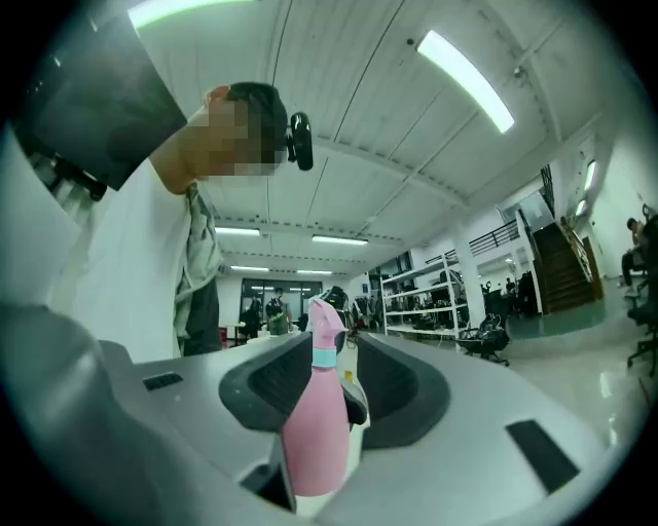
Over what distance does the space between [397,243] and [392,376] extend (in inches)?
161.38

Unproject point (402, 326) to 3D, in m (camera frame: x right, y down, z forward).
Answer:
(1.661, 1.653, 3.387)

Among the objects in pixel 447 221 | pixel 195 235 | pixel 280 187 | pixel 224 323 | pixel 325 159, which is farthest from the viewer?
pixel 224 323

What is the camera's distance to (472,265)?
2.235 meters

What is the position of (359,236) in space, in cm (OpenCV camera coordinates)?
(59.9, -48.0, 353.8)

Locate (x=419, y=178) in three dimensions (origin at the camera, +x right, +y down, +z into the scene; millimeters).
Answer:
(1222, -1122, 1895)

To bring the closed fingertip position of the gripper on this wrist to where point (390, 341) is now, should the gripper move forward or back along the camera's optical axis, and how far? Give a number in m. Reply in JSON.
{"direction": "back", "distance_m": 0.021}

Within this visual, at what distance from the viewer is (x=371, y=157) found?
5.406ft

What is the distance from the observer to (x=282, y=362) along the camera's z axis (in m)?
0.073

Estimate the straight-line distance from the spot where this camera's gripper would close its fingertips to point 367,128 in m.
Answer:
1.923

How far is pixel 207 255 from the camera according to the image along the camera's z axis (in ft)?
0.864

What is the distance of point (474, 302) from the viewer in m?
2.076

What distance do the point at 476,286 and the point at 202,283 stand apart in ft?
10.940

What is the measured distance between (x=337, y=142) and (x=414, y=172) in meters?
1.112

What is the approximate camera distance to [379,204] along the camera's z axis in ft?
8.587

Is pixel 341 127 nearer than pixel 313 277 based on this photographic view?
Yes

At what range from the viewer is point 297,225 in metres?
3.170

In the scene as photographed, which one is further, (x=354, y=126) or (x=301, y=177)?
(x=301, y=177)

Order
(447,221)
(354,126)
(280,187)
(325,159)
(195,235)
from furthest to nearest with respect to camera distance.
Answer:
(447,221) > (280,187) > (325,159) > (354,126) > (195,235)

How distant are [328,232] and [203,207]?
10.267ft

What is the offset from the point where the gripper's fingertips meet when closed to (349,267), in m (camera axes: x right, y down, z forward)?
(0.528, 0.280, 5.017)

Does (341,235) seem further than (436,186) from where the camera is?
Yes

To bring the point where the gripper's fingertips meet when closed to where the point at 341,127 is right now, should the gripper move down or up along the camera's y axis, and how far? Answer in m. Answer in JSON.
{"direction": "up", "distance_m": 1.404}

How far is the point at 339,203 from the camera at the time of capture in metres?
2.581

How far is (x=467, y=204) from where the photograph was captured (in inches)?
88.59

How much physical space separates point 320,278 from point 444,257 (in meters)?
3.834

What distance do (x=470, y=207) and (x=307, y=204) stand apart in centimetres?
296.1
